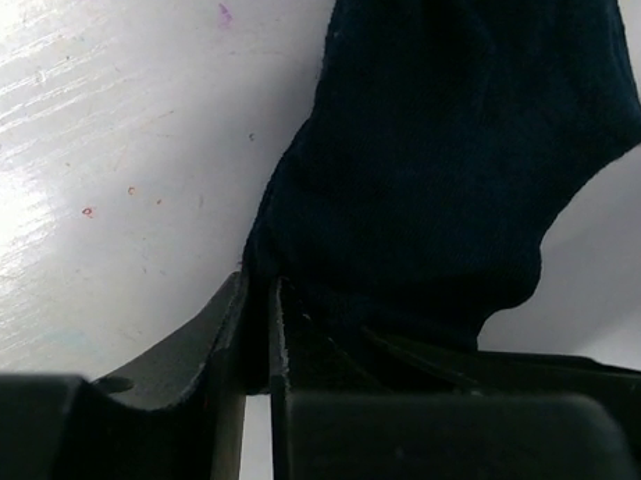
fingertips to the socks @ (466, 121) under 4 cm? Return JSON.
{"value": false}
